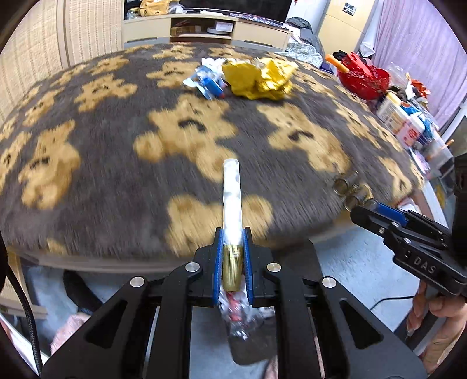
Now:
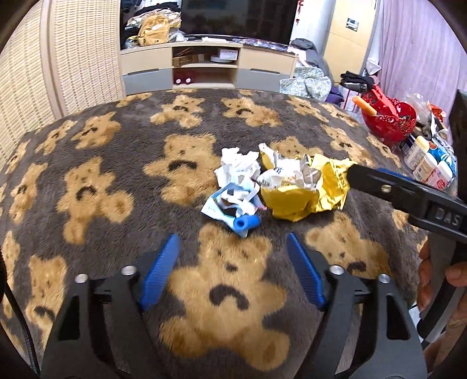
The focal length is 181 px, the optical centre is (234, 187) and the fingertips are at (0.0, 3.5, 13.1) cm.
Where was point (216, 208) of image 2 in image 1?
[193, 82]
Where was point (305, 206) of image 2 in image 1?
[253, 82]
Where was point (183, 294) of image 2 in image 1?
[160, 123]
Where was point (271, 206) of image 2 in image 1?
[229, 81]
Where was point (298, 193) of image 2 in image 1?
[246, 67]
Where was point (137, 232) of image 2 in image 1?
[136, 99]
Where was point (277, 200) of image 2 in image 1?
[232, 74]
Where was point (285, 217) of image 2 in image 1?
[241, 92]
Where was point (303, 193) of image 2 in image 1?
[249, 68]
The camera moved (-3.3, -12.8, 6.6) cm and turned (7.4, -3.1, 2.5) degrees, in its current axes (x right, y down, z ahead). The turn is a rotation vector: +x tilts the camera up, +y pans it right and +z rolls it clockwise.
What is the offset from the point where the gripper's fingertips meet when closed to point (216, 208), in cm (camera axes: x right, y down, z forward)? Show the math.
Same point in image 1: (193, 82)
Lens distortion: too large to triangulate
Estimated depth ≈ 16.1 cm
Right of the camera = (x − centre x) × depth / focal length = (216 − 234) × 16.1 / 181 = -1.6 cm
Down from the camera = (y − centre y) × depth / focal length = (208 − 187) × 16.1 / 181 = 1.9 cm
From the fingertips = (right, down, depth) − fingertips = (-1.6, 1.9, 16.1) − (0.0, 3.5, 13.1) = (-1.6, -1.6, 3.0) cm
Between the fingers? no
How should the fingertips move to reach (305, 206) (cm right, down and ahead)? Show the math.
Same point in image 1: (253, 82)
Lens distortion: too large to triangulate
Estimated depth ≈ 16.1 cm
Right of the camera ≈ 6.7 cm
Down from the camera ≈ 1.8 cm
From the fingertips = (right, down, depth) − fingertips = (6.7, 1.8, 16.1) − (0.0, 3.5, 13.1) = (6.7, -1.7, 3.0) cm
Between the fingers? no
